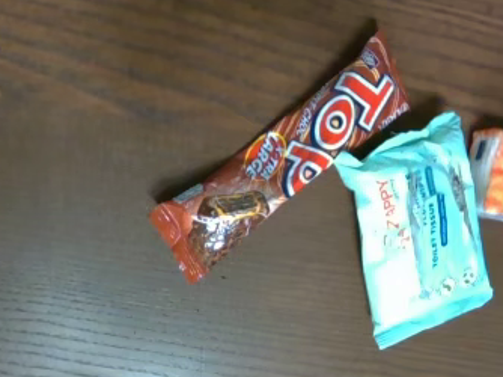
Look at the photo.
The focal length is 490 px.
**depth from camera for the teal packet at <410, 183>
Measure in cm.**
27.9 cm

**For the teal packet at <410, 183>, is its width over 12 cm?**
nope

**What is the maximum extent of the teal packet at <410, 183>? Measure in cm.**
12.1 cm

